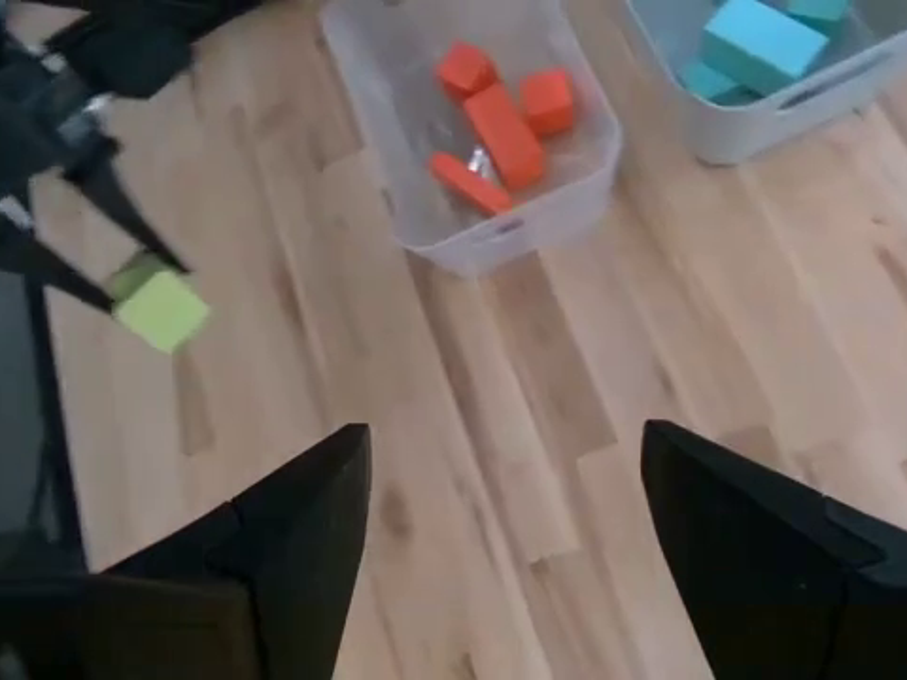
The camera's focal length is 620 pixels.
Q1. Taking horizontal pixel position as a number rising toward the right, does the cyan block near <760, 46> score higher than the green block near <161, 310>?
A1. yes

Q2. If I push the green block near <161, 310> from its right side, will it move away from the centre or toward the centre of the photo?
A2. away from the centre

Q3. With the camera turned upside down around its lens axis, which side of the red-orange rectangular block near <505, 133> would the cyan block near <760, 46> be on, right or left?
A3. left

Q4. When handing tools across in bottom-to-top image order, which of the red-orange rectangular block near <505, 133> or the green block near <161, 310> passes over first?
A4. the green block

